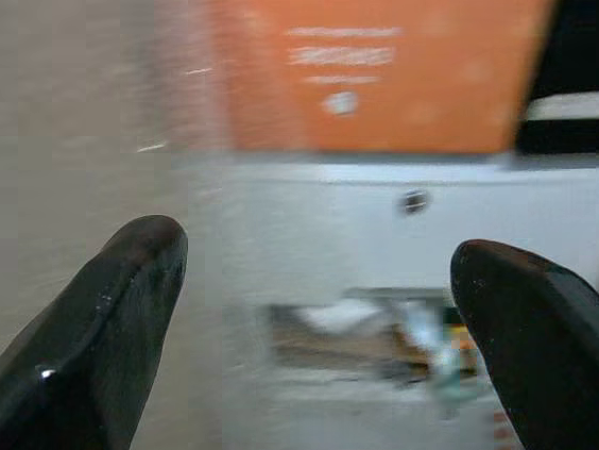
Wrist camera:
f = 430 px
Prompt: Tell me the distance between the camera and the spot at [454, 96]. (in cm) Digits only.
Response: 33.1

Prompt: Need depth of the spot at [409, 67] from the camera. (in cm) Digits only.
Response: 31.7

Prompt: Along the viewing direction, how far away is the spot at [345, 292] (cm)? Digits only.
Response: 44.4

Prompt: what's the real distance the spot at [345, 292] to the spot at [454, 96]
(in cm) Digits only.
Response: 21.4

